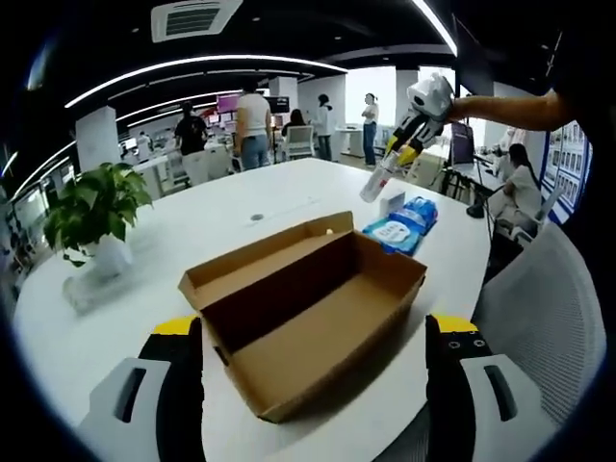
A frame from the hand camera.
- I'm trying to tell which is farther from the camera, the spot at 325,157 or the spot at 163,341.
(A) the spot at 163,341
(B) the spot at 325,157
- B
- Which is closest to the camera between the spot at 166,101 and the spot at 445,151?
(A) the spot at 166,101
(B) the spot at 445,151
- B
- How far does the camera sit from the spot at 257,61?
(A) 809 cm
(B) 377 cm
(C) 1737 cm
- B
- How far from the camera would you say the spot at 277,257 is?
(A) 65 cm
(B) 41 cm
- B
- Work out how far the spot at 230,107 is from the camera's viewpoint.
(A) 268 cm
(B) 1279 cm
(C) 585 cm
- A
